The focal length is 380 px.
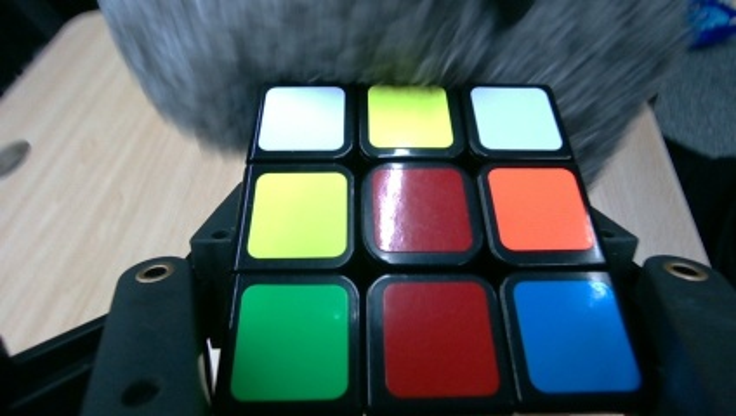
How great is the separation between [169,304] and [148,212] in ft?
0.768

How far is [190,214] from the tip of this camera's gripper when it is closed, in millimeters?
191

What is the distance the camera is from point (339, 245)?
0.069m

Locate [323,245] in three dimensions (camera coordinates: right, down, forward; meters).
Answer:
(-0.008, 0.007, 0.069)

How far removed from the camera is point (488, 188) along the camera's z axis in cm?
7.4

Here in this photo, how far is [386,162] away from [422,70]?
0.023 meters

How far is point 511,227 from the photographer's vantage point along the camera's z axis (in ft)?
0.230

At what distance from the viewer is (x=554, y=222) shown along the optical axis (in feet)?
0.233

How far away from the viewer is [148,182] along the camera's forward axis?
0.281m

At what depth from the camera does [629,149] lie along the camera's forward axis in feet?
0.660

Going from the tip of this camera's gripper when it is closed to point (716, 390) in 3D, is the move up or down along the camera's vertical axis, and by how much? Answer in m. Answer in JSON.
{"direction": "down", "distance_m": 0.016}

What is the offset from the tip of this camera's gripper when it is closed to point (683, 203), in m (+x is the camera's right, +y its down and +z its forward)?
(0.142, -0.008, 0.067)

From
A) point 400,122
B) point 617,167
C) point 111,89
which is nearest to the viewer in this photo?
point 400,122

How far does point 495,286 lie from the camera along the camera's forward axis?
71mm

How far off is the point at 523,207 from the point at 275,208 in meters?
0.048

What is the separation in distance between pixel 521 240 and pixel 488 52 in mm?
50

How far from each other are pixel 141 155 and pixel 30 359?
27.9cm

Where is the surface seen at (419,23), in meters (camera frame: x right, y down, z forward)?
(0.012, -0.041, 0.083)

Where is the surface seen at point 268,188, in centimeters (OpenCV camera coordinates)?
(-2.0, -0.4, 7.5)

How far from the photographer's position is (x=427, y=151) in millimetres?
79

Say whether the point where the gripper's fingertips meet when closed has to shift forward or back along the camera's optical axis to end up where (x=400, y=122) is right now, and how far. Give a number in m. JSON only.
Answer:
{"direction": "back", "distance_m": 0.030}

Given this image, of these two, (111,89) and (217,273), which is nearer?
(217,273)

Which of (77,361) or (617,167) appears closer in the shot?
(77,361)

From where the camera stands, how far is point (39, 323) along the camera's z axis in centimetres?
23.3

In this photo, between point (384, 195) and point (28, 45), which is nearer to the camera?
point (384, 195)

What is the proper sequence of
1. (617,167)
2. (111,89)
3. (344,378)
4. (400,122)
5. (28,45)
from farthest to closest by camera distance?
(28,45)
(111,89)
(617,167)
(400,122)
(344,378)
